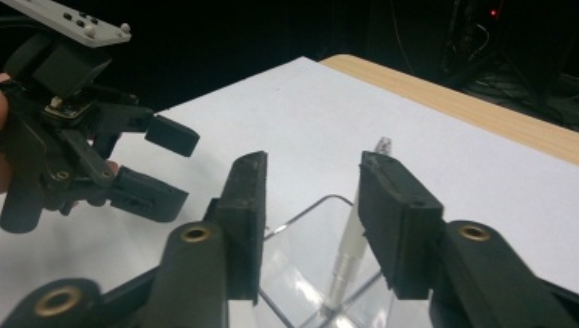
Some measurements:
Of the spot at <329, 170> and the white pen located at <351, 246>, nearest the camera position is the white pen located at <351, 246>.
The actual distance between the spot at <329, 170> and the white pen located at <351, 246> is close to 186mm.
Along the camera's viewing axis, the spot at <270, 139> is 389mm out.
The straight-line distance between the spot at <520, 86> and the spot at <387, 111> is 1768mm.
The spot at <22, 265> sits 271mm from the camera.
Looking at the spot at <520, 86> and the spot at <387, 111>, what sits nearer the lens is the spot at <387, 111>.
